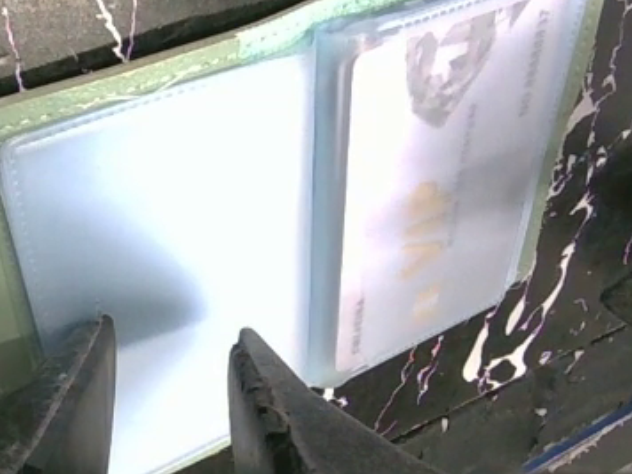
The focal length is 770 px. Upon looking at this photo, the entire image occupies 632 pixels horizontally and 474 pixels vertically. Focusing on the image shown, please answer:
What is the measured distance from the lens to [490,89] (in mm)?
178

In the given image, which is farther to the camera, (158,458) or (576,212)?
(576,212)

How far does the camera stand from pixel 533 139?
0.656 feet

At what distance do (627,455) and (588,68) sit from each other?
0.286 meters

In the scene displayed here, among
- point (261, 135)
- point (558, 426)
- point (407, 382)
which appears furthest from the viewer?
point (558, 426)

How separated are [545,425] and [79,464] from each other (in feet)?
0.913

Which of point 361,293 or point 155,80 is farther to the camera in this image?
point 361,293

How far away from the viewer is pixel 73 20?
4.55 inches

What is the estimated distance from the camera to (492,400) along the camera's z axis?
0.296m

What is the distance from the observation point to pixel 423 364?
245 mm

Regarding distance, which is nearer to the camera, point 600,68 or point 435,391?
point 600,68

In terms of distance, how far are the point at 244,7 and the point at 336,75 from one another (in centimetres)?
2.2

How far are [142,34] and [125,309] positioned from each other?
52 millimetres

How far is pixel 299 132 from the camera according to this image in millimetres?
151

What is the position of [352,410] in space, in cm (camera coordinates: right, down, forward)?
(1.0, 5.2, 23.2)

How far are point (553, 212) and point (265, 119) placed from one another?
130mm

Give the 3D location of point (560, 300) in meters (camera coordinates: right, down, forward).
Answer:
(0.082, 0.022, 0.283)

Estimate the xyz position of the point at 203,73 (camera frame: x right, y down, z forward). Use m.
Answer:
(-0.020, -0.028, 0.132)

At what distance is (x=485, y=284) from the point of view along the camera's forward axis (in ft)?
0.726

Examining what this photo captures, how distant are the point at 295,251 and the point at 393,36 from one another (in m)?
0.048

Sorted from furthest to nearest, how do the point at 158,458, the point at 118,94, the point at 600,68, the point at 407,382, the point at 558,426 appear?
the point at 558,426 > the point at 407,382 > the point at 600,68 > the point at 158,458 > the point at 118,94

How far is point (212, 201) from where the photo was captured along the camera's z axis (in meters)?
0.145

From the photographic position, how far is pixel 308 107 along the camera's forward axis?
15.0cm
